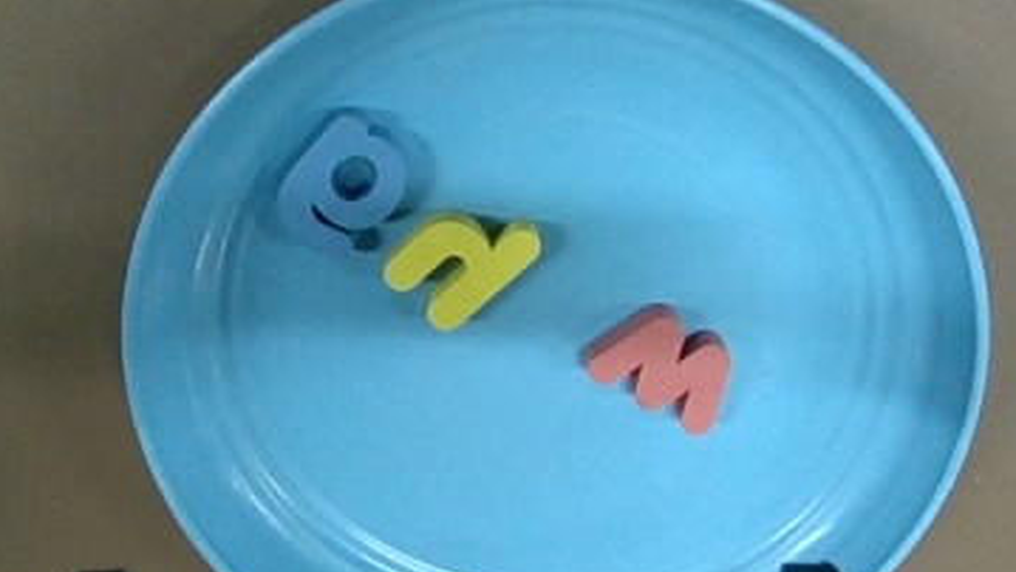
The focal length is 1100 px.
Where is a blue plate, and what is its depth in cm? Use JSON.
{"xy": [459, 516], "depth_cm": 28.5}
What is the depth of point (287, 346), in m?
0.268
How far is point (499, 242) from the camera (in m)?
0.254
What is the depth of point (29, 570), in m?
0.298
